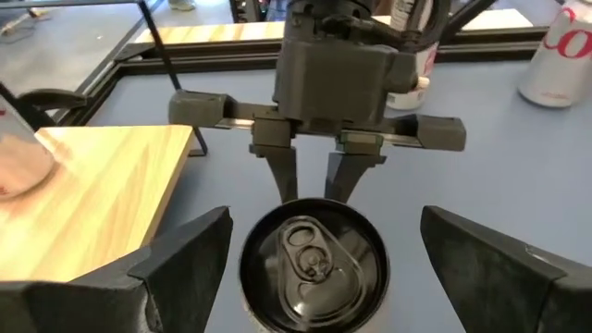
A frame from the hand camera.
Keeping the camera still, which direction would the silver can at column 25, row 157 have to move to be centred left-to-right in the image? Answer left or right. Right.
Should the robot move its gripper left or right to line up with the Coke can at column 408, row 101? Right.
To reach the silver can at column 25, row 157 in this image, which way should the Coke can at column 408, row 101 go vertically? Down.
